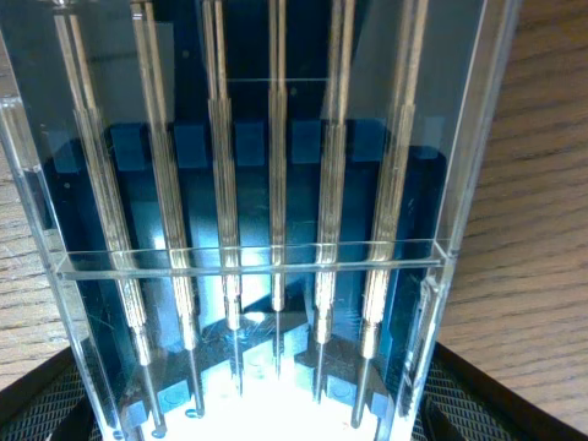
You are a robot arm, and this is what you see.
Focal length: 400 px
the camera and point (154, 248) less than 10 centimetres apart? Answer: yes
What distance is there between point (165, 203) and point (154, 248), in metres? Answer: Best guess: 0.008 metres.
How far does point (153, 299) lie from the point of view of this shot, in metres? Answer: Point (153, 299) sits about 0.069 metres away.
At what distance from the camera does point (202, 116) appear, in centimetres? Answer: Around 5.9 centimetres.
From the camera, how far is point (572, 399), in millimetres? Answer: It's about 122 millimetres away.
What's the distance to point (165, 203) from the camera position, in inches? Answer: It's roughly 2.5 inches from the lens.
